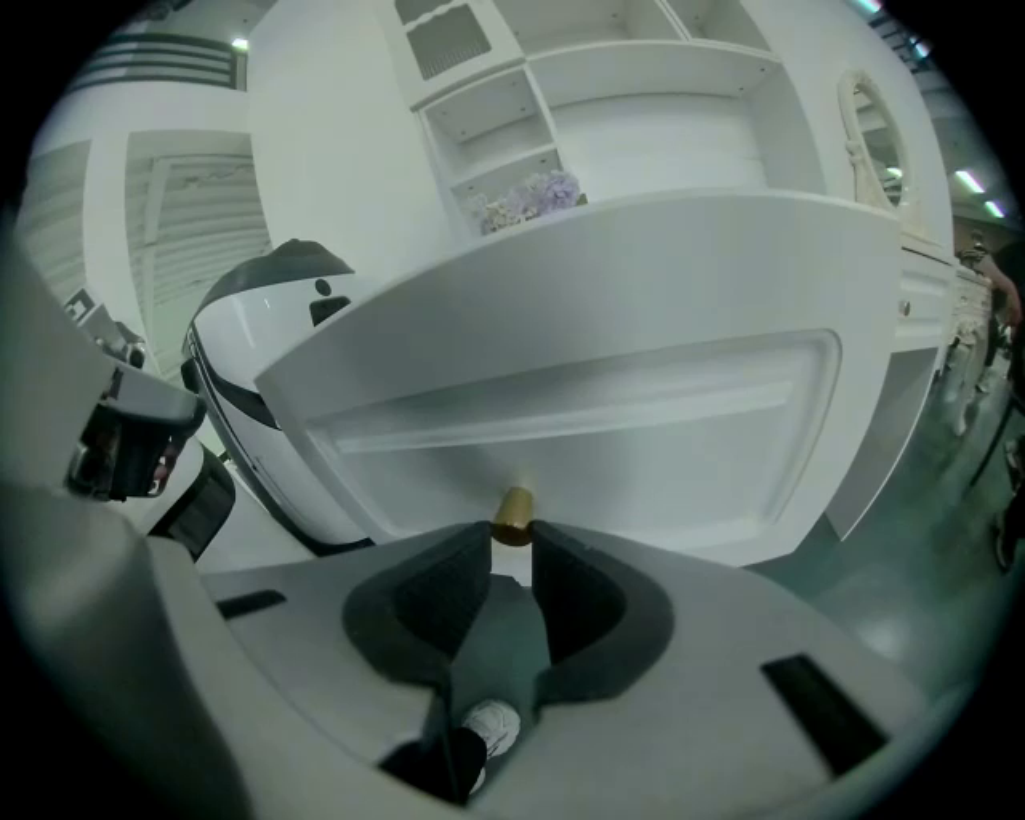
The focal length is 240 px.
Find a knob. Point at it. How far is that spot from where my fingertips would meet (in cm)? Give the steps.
Where the fingertips would meet: pixel (496, 521), depth ≈ 10.7 cm
Knob: pixel (513, 514), depth ≈ 11.4 cm
Forward = object depth − fingertip depth = 11.4 − 10.7 = 0.7 cm
Right of the fingertips ≈ 0.8 cm
Down from the fingertips ≈ 0.0 cm
Straight-line distance = √(forward² + right² + down²) = √(0.7² + 0.8² + 0.0²) = 1.1 cm
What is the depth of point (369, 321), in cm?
10.3
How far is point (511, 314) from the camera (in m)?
0.092
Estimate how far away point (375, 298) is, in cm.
9.9
